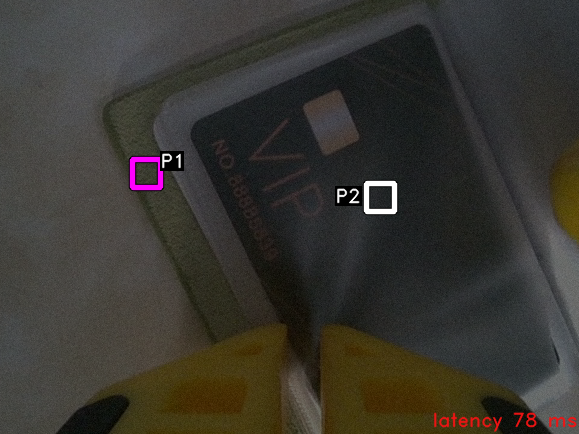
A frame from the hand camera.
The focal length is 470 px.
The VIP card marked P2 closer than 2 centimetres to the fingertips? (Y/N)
N

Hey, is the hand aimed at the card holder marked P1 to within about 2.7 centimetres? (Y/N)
N

